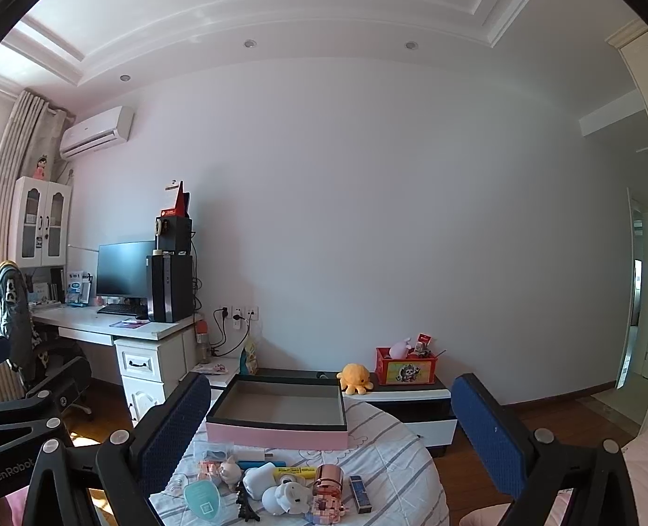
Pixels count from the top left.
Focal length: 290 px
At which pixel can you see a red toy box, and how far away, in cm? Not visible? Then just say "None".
(405, 369), 147 cm

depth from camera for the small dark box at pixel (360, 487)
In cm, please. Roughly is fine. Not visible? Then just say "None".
34 cm

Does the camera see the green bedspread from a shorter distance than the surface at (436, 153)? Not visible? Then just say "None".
None

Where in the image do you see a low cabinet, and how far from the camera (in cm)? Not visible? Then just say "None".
(409, 395), 133 cm

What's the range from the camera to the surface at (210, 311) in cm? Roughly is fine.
170 cm

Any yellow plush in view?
yes

